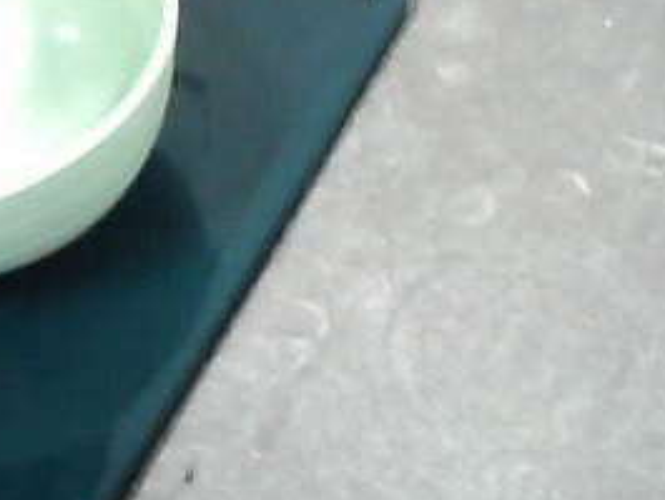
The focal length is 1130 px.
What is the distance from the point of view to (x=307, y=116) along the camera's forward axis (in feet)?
1.161

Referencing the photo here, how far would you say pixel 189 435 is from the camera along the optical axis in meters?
0.291

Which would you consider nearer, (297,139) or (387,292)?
(387,292)

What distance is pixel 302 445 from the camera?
28.8cm

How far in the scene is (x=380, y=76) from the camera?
37.5 cm

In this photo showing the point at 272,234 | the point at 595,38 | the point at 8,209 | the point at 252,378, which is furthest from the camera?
the point at 595,38

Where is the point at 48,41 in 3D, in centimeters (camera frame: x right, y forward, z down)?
(-8.5, 34.4, -6.3)

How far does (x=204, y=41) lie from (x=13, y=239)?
0.427 ft

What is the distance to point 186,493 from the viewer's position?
0.280 metres

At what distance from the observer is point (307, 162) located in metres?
0.342

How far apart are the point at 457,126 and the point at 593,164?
4.2cm

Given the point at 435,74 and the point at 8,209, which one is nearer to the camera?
the point at 8,209

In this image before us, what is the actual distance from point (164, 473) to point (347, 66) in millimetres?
150

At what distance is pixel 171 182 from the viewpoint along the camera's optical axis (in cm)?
34.2

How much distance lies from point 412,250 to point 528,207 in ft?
0.121

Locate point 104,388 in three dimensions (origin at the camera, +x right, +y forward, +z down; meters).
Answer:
(-0.060, 0.295, 0.036)

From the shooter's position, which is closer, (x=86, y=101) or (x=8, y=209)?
(x=8, y=209)

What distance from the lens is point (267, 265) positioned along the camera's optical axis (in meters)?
0.326

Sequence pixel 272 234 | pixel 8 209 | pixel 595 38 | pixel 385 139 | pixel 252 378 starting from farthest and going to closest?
pixel 595 38
pixel 385 139
pixel 272 234
pixel 252 378
pixel 8 209

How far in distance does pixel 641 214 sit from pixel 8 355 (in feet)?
0.599

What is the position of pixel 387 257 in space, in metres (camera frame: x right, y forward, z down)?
(0.016, 0.328, 0.002)

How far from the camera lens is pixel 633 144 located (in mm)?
354

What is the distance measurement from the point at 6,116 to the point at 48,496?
127mm
